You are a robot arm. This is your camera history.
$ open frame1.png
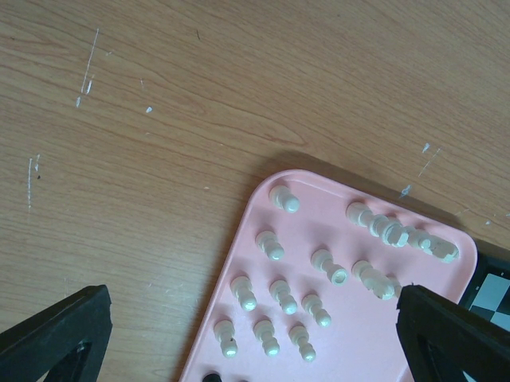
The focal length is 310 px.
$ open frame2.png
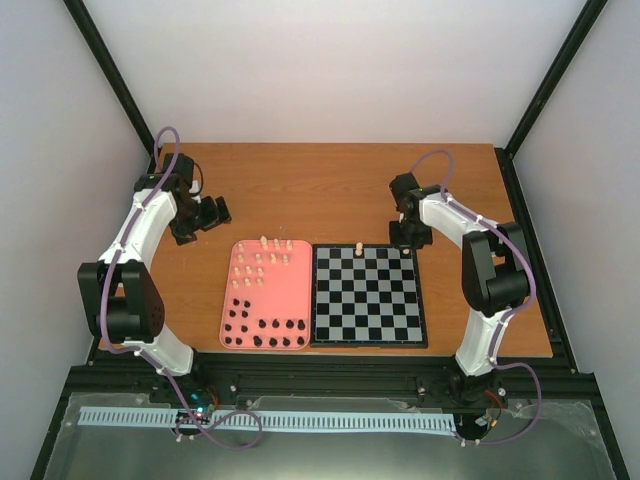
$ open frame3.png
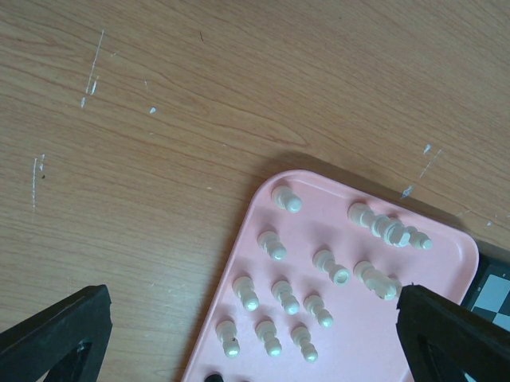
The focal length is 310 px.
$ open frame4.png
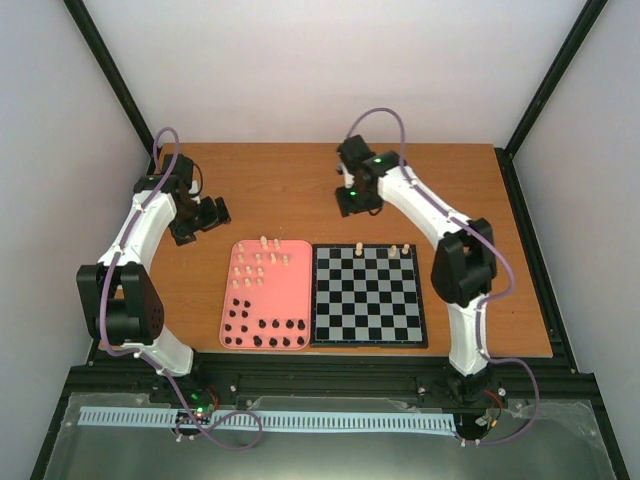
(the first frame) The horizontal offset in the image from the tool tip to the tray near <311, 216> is 43 millimeters to the right.
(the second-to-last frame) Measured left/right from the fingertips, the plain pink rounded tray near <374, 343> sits 111 millimeters to the right.
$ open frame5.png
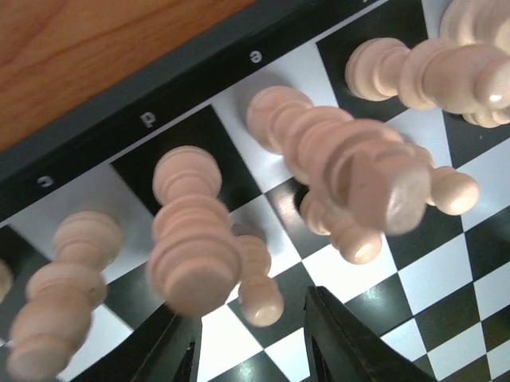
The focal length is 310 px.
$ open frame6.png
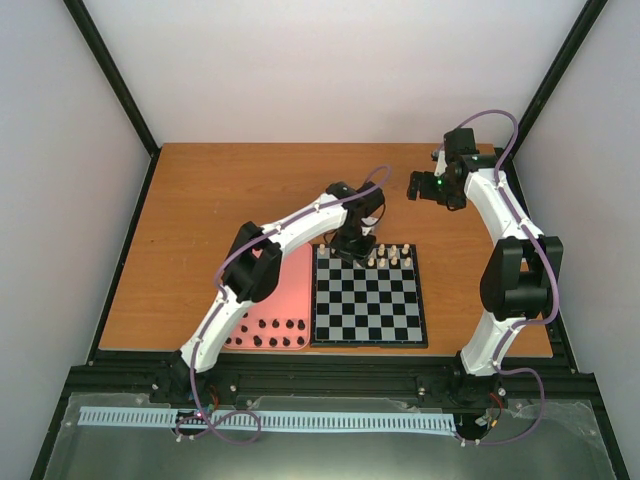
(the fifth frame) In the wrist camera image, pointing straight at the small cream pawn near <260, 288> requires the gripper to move up.
